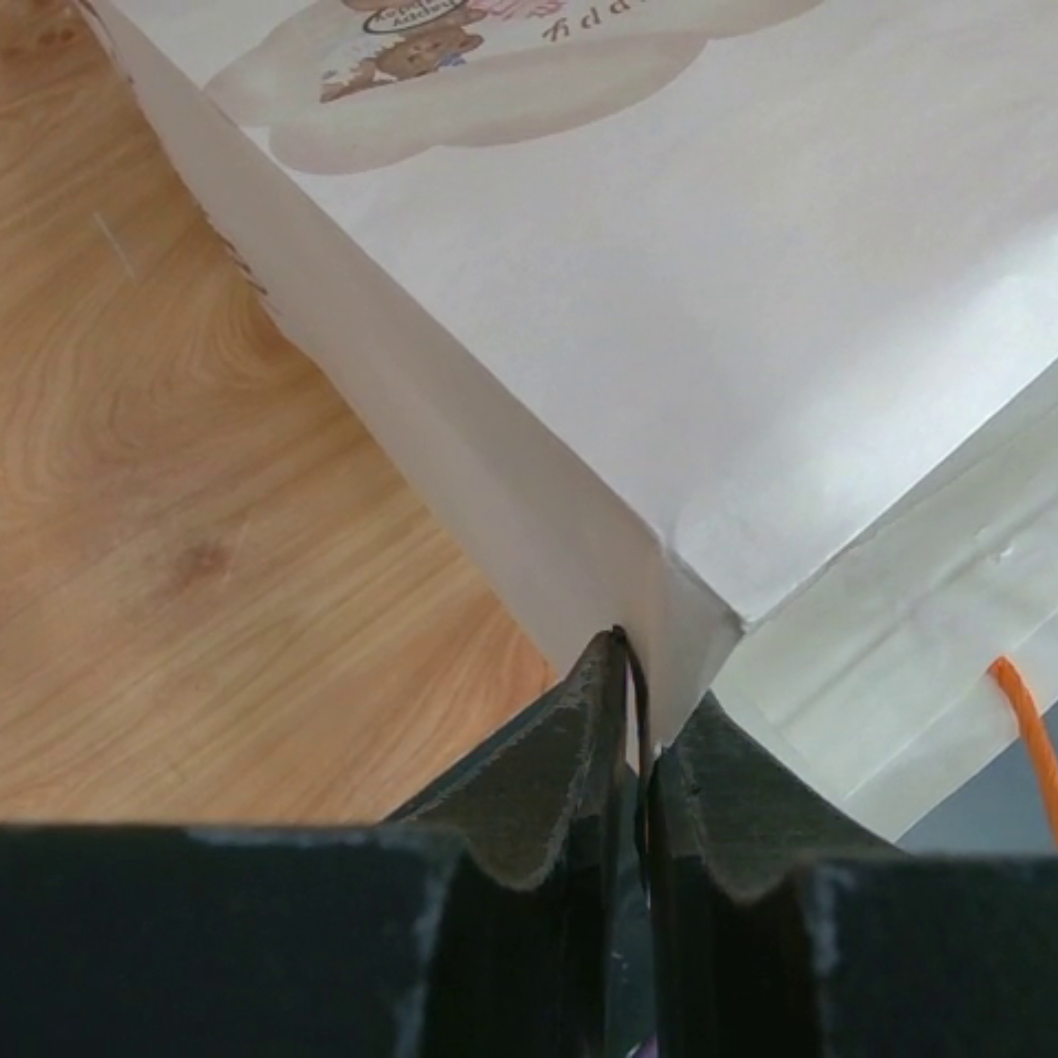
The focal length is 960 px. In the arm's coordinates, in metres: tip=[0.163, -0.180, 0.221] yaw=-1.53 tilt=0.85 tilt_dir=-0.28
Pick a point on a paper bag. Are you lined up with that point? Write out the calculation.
Paper bag: pixel (818, 307)
Going straight down, the gripper lands at: (442, 532)
Error right in the picture ≈ 0.005 m
Error up in the picture ≈ 0.047 m
Picture right, in the arm's axes = (cos(yaw), sin(yaw)) = (cos(-1.53), sin(-1.53)) = (0.041, -0.999)
Picture up, in the arm's axes = (-sin(yaw), cos(yaw)) = (0.999, 0.041)
Move = error right · picture right + error up · picture up = 0.005 · (0.041, -0.999) + 0.047 · (0.999, 0.041) = (0.047, -0.003) m
Goal = tip + move = (0.163, -0.180) + (0.047, -0.003) = (0.210, -0.183) m
Distance to move = √(0.047² + (-0.003)²) = 0.047 m
Lined up (within 0.02 m)? 0.047 ≥ 0.02, so no
